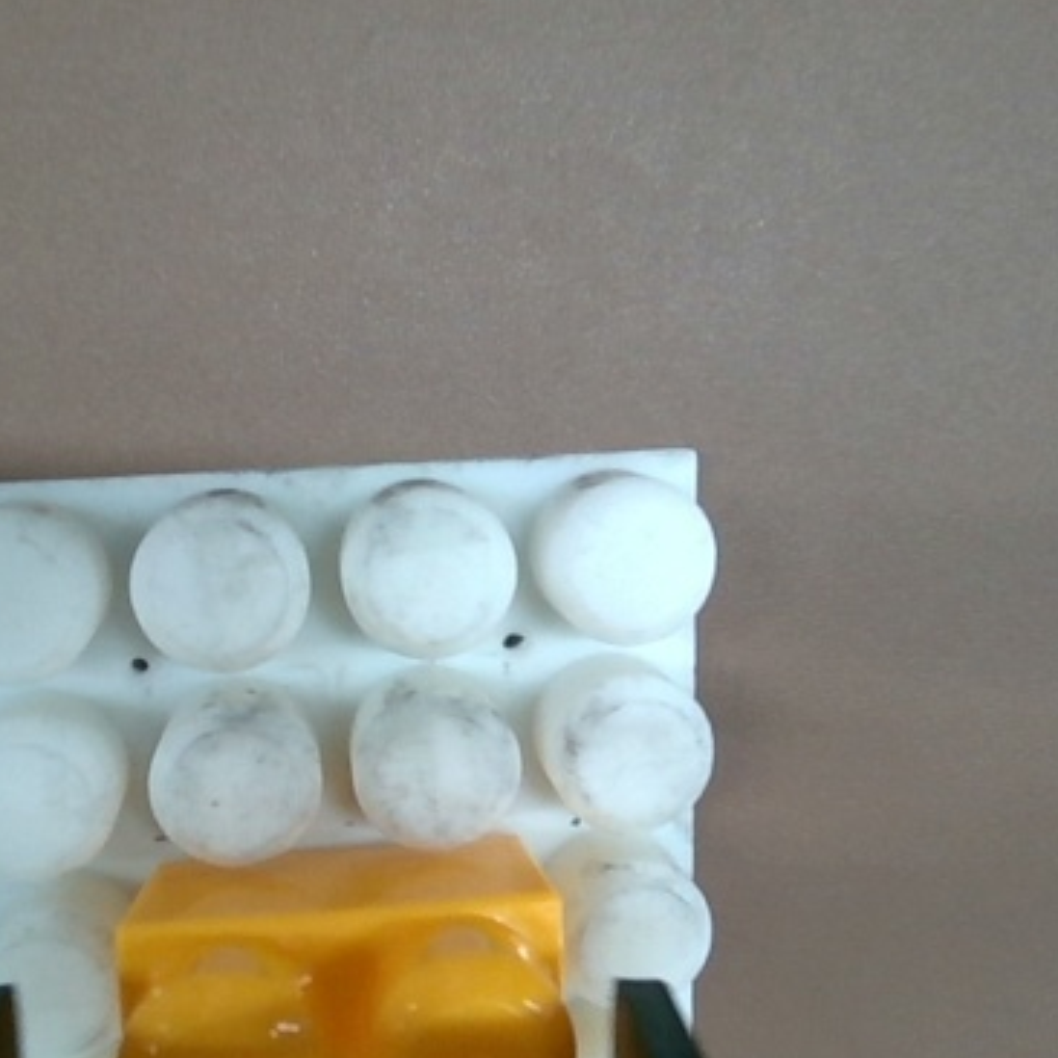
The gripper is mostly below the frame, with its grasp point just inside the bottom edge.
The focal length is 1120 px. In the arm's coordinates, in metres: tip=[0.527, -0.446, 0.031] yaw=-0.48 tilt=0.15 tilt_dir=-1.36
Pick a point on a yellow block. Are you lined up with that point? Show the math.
Yellow block: at (339, 1001)
Spot straight below the gripper: (320, 1014)
Error right in the picture: about 0.002 m
Error up in the picture: about 0.009 m
Picture right, in the arm's axes = (cos(yaw), sin(yaw)) = (cos(-0.48), sin(-0.48)) = (0.887, -0.462)
Picture up, in the arm's axes = (-sin(yaw), cos(yaw)) = (0.462, 0.887)
Move = error right * picture right + error up * picture up = 0.002 * (0.887, -0.462) + 0.009 * (0.462, 0.887) = (0.006, 0.007) m
Target = tip + move = (0.527, -0.446) + (0.006, 0.007) = (0.533, -0.439) m
Distance to move = sqrt(0.006^2 + 0.007^2) = 0.009 m
Lined up (within 0.02 m)? 0.009 < 0.02, so yes
